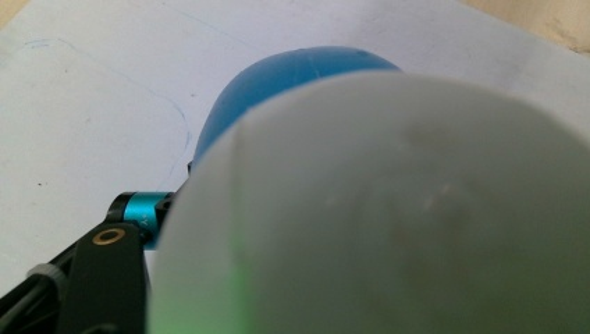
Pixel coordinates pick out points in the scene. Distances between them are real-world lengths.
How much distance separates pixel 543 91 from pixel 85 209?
1.125 ft

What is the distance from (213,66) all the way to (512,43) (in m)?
0.23

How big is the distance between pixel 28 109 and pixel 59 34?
0.07 meters

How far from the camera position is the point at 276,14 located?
24.5 centimetres

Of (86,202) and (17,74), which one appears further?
(17,74)

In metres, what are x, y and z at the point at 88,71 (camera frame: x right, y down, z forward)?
(-0.166, -0.077, 0.240)

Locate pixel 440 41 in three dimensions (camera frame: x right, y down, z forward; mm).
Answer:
(113, -98, 234)

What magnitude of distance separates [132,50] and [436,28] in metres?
0.24

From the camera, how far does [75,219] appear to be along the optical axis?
0.21 meters

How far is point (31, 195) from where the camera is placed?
21.7cm

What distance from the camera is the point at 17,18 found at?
25.5cm

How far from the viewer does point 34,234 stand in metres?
0.21

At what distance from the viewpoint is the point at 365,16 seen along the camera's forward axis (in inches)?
9.52

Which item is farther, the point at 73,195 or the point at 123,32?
the point at 123,32

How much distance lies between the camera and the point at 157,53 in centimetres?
24.1

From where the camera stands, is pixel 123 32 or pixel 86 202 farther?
pixel 123 32

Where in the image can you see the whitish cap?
(388, 209)

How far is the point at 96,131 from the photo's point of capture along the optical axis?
8.95 inches
